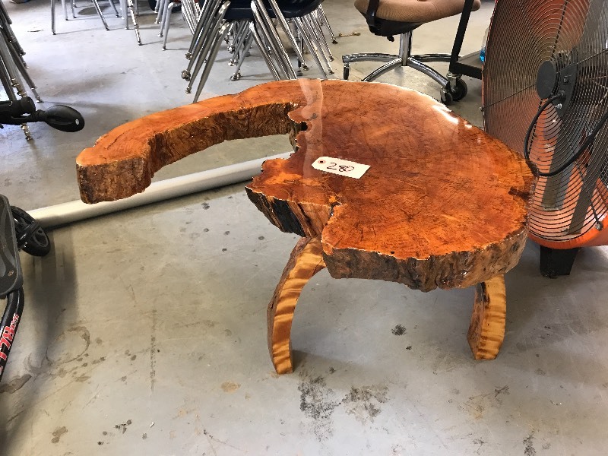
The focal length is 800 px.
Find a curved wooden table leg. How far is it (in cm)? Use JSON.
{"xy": [288, 299], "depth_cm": 167.7}
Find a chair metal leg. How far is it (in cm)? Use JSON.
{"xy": [210, 59], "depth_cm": 279.8}
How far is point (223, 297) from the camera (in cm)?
198.1
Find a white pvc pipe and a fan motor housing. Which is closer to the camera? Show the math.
White pvc pipe: pixel (153, 193), depth ≈ 235.2 cm
Fan motor housing: pixel (556, 83), depth ≈ 170.8 cm
Comparison: 170.8 < 235.2
Closer: fan motor housing
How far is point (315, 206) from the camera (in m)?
1.500
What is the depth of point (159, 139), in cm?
178.7
